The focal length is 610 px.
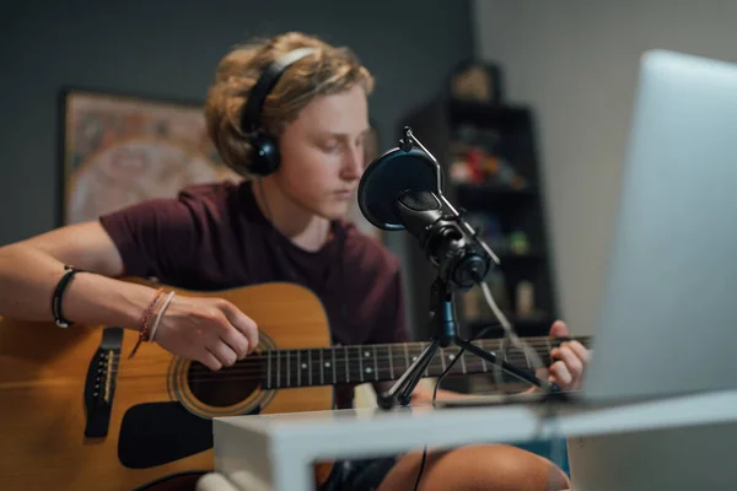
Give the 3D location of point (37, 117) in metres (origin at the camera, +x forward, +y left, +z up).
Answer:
(2.22, 1.20, 0.46)

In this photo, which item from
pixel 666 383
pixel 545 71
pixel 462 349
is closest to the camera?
pixel 666 383

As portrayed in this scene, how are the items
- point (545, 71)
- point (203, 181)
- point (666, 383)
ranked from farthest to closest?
1. point (545, 71)
2. point (203, 181)
3. point (666, 383)

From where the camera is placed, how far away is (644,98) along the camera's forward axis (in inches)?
18.5

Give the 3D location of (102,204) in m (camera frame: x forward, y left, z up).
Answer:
(2.20, 0.95, 0.15)

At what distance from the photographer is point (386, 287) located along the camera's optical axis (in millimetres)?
1416

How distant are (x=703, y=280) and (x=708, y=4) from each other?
2060mm

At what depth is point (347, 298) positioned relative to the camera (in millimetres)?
1350

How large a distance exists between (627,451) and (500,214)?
229cm

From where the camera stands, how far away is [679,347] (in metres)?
0.50

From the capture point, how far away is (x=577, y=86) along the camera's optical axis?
2.69 m

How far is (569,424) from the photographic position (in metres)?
0.46

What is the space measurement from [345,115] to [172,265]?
0.46 m

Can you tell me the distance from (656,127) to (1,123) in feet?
7.56

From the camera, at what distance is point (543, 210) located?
2799 mm

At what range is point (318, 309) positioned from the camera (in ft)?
3.75

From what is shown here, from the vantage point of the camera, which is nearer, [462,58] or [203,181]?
[203,181]

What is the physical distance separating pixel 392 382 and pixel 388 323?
170 millimetres

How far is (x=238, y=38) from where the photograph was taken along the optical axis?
2615mm

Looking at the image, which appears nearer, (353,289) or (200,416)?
(200,416)

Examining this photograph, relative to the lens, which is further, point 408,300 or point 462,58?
point 462,58

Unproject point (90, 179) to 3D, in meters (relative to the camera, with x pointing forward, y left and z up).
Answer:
(2.21, 1.00, 0.24)

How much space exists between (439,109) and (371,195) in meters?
2.05
